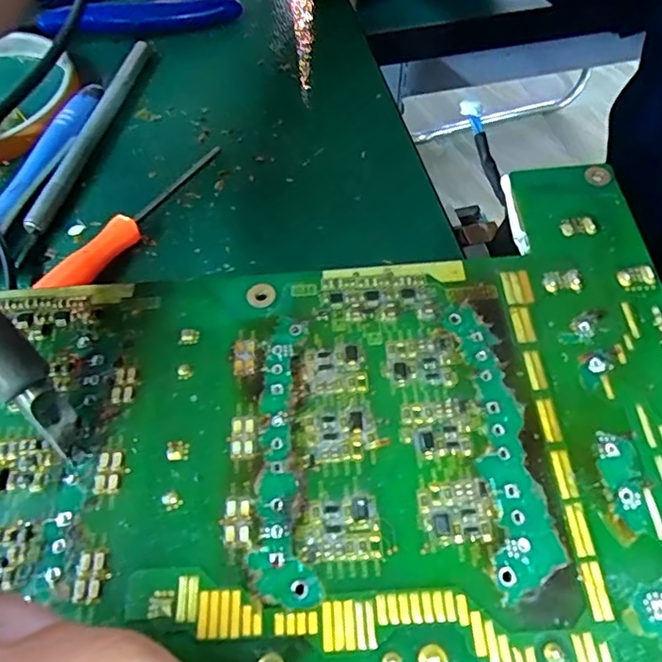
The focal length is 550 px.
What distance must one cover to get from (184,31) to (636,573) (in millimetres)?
284

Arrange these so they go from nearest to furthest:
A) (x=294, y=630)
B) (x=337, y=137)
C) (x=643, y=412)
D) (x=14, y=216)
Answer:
(x=294, y=630) < (x=643, y=412) < (x=14, y=216) < (x=337, y=137)

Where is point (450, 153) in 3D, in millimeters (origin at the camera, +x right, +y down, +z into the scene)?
(285, -421, 1309)

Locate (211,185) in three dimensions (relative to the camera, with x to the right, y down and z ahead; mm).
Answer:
(-47, -57, 214)

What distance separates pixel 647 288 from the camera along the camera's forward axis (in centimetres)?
13.9

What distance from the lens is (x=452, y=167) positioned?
127.5cm

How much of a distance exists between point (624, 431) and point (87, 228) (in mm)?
187

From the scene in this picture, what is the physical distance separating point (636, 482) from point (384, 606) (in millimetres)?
58

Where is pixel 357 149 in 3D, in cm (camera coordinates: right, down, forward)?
(1.1, -7.3, 22.4)

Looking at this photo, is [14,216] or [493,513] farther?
[14,216]

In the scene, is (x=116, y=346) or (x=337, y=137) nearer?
(x=116, y=346)

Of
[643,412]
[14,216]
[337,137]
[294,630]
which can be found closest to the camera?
[294,630]

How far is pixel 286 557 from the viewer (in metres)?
0.109

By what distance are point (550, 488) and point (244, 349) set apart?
0.076 meters

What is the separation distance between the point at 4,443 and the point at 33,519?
2.0 centimetres

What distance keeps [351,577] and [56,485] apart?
0.215 feet

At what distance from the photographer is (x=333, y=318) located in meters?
0.139

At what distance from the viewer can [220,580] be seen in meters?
0.108

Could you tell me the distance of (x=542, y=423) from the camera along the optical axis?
0.401ft

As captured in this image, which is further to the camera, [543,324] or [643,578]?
[543,324]

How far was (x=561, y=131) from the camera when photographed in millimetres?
1319

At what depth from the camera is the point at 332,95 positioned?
0.804ft

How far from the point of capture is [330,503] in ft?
0.376
